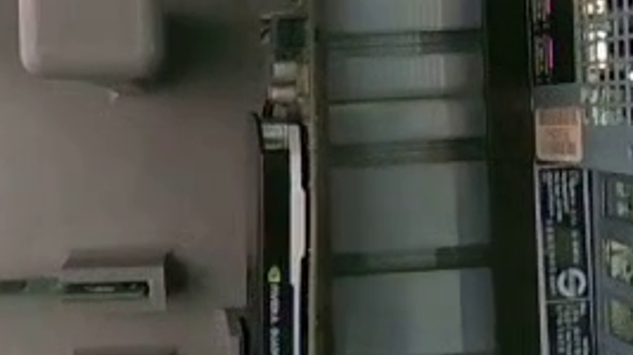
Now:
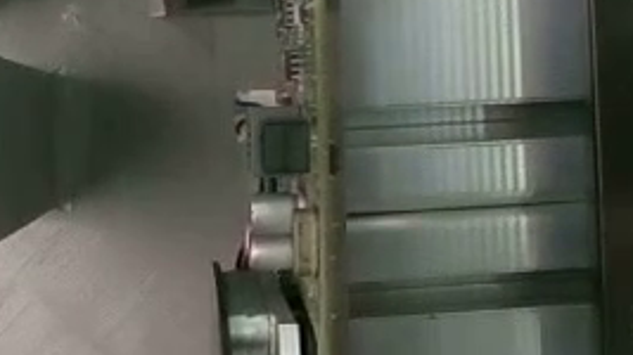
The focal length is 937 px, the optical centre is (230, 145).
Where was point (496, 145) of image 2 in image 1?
[426, 57]
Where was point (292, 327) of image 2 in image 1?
[296, 132]
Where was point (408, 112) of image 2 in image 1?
[370, 36]
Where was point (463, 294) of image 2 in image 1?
[405, 153]
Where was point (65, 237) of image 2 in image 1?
[151, 113]
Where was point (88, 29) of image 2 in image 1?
out of view
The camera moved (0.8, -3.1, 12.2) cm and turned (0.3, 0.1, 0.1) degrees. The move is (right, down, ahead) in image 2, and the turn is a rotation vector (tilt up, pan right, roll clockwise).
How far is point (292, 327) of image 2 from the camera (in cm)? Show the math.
Match in image 1: (296, 132)
Lens distortion: small
With the camera's turn undone = (296, 132) rotated by (-0.3, -0.1, -0.1) degrees = (294, 137)
Disparity in y = 137 - 327 = -190 px
Pixels from centre = 137 - 145 = -8 px
Depth = (focal length × move down - pixels from centre × move ahead) / disparity = (937 × (-3.1) - (-8) × 12.2) / (-190) = (-2904.7 - (-97.6)) / (-190) = -2807.1 / (-190) = 14.8 cm
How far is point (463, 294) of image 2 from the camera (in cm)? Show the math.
Match in image 1: (405, 153)
Lens distortion: small
With the camera's turn undone = (405, 153) rotated by (-0.3, -0.1, -0.1) degrees = (403, 158)
Disparity in y = 158 - 294 = -136 px
Pixels from centre = 158 - 145 = 13 px
Depth = (focal length × move down - pixels from centre × move ahead) / disparity = (937 × (-3.1) - 13 × 12.2) / (-136) = (-2904.7 - 158.6) / (-136) = -3063.3 / (-136) = 22.5 cm
